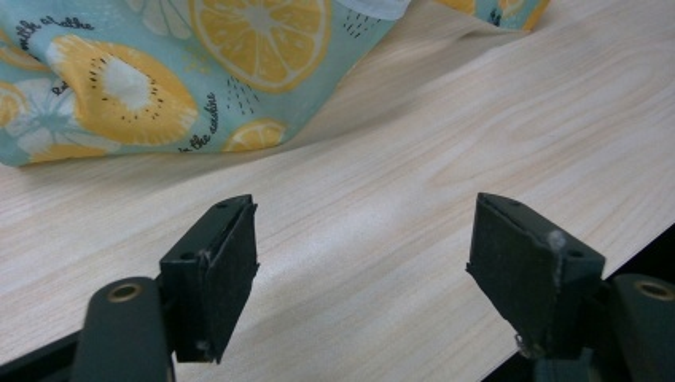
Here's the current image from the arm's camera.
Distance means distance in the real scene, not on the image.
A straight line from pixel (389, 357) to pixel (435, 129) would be 10.1 centimeters long.
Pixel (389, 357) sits 11.8 centimeters from the camera.
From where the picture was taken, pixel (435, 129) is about 16.3 centimeters away.
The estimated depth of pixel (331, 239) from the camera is 13.7 centimeters.
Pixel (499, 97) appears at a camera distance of 17.4 centimeters.
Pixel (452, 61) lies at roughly 18.5 centimeters from the camera.
